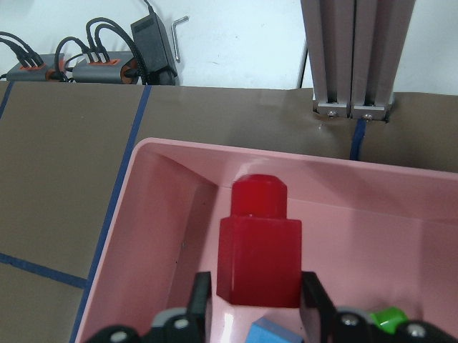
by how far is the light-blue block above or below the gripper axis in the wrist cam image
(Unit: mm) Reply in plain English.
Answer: In the end effector frame, the vertical misalignment between the approach axis and the light-blue block is 75 millimeters down.
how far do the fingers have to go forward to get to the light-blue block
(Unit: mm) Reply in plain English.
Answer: To be level with the light-blue block, the gripper must still advance 86 millimeters.
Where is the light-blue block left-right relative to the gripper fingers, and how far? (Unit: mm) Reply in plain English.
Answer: Compared with the fingertips, the light-blue block sits off to the side by 14 millimeters right.
